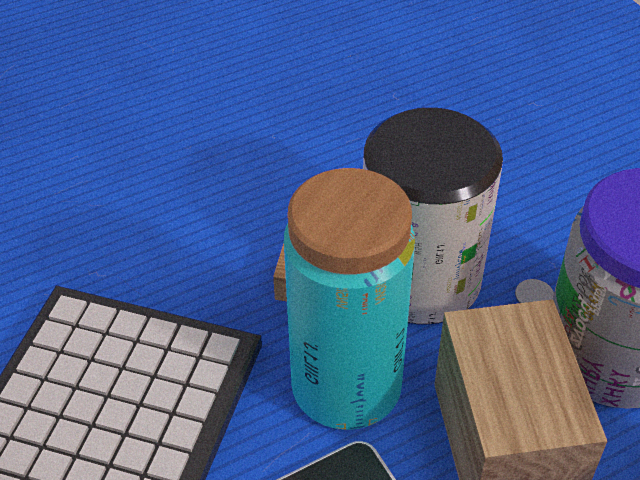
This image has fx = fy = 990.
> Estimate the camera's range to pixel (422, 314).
57.2 cm
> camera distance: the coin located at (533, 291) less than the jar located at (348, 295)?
No
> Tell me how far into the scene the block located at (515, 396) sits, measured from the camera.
47.3 cm
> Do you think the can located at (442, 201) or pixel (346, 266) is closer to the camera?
Pixel (346, 266)
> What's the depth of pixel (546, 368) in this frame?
48.3 cm
